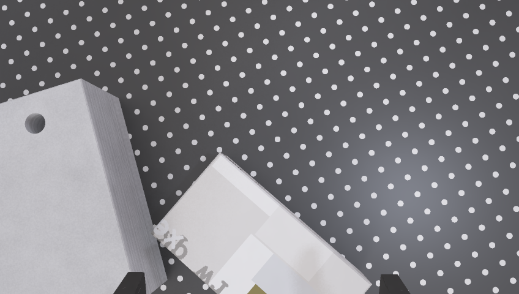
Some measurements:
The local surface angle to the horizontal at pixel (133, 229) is 90°.
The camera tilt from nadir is 6°.
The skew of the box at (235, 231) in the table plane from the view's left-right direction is 41°.
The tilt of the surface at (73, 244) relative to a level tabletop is 0°.
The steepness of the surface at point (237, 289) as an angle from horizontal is 0°.
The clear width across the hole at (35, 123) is 10 millimetres.
